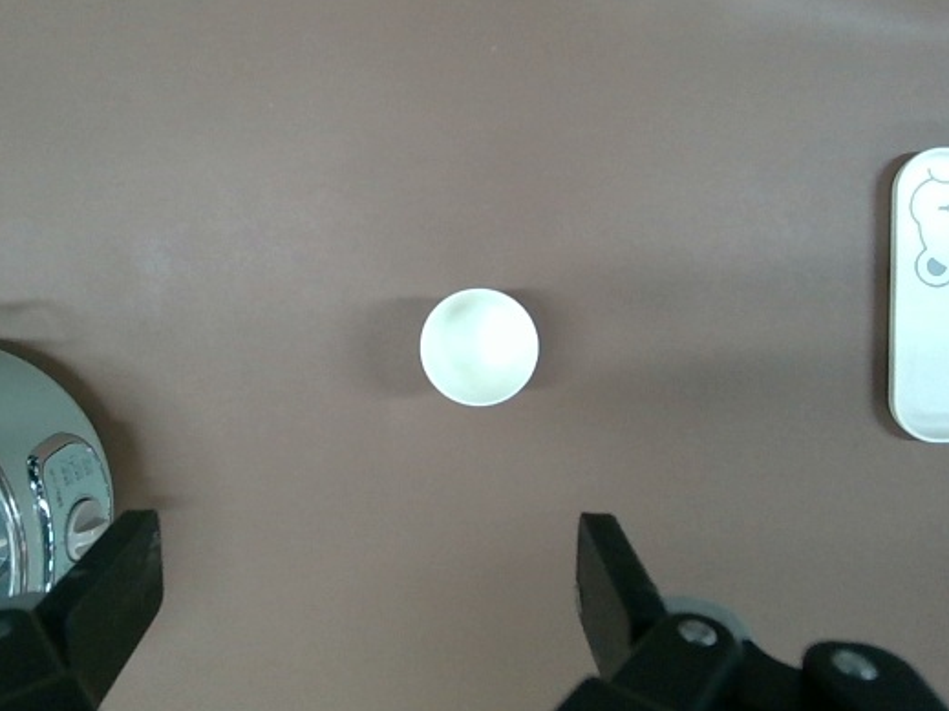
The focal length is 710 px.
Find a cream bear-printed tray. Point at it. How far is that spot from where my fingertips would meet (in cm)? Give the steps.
Where the fingertips would meet: pixel (369, 551), depth ≈ 16.4 cm
Cream bear-printed tray: pixel (942, 201), depth ≈ 53.4 cm
Forward = object depth - fingertip depth = 53.4 - 16.4 = 37.0 cm
Right of the fingertips ≈ 41.3 cm
Down from the fingertips ≈ -12.5 cm
Distance = sqrt(forward^2 + right^2 + down^2) = sqrt(37.0^2 + 41.3^2 + (-12.5)^2) = 56.8 cm
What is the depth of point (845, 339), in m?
0.541
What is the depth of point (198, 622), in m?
0.560
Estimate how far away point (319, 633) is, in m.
0.557
